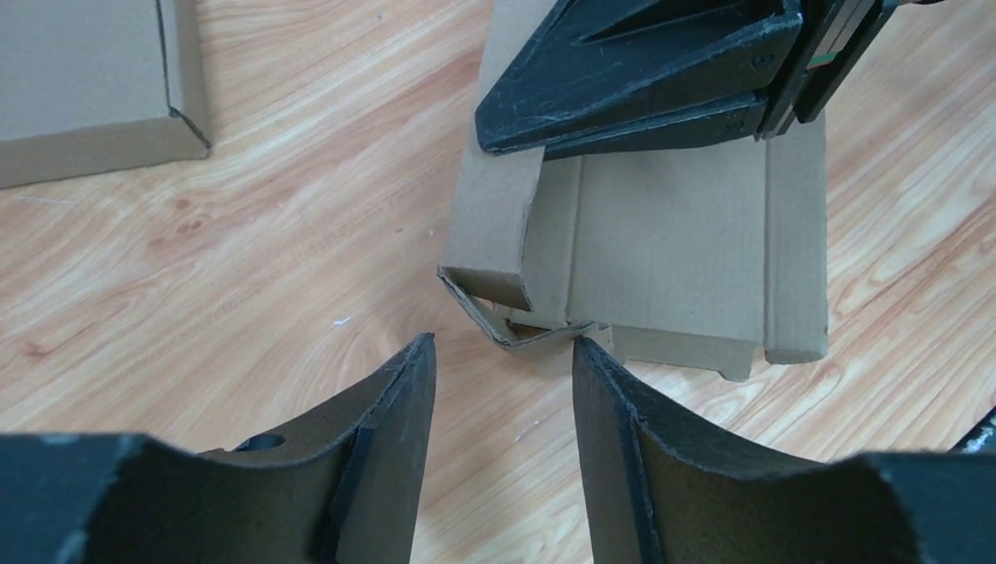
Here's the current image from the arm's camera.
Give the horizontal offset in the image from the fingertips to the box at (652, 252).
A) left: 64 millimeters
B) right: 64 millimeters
B)
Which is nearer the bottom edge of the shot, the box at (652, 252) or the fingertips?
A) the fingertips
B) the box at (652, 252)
A)
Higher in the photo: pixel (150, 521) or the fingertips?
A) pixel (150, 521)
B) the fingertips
B)
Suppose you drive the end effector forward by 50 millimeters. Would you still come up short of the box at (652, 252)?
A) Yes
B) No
A)
